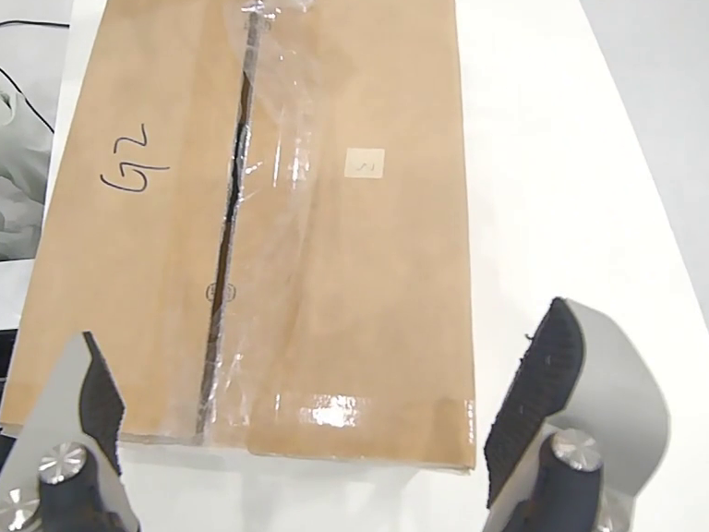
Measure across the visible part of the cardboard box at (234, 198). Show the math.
Physical size ≈ 23.7 cm
Opposite edges: (58, 183), (467, 218)
Apparent size = sqrt((467 - 58)^2 + (218 - 183)^2) = 410 px
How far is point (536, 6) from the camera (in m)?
0.438
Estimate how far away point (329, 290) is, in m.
0.213
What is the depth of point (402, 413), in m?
0.194
